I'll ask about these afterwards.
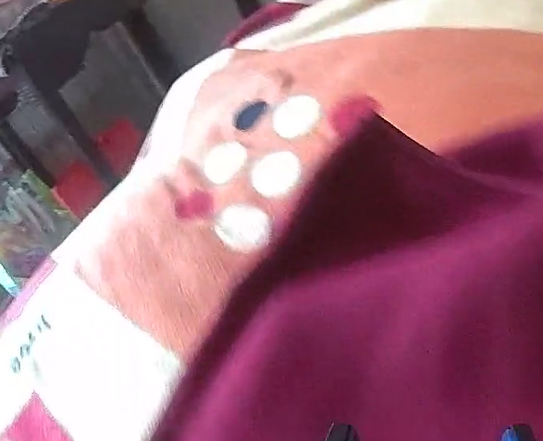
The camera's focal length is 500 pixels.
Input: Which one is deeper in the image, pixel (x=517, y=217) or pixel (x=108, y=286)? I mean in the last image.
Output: pixel (x=108, y=286)
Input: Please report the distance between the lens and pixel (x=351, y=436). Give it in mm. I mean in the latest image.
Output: 101 millimeters
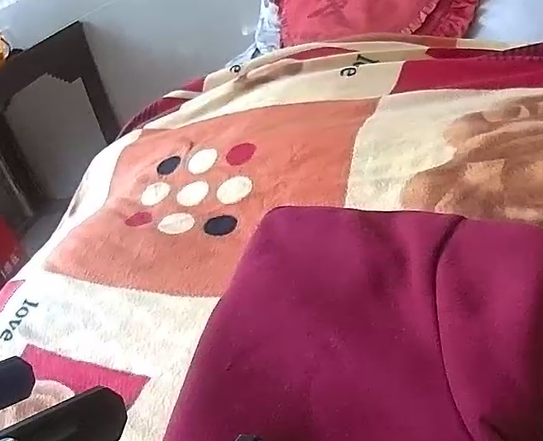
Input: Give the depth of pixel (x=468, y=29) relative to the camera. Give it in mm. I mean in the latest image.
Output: 760 millimeters
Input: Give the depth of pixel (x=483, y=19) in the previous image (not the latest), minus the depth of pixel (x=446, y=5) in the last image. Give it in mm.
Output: -505 millimeters
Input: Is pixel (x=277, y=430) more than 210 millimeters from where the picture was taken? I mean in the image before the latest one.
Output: no
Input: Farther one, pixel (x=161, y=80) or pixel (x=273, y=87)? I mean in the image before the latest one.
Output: pixel (x=161, y=80)
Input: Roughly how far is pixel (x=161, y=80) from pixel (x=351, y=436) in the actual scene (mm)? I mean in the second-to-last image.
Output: 2474 millimeters
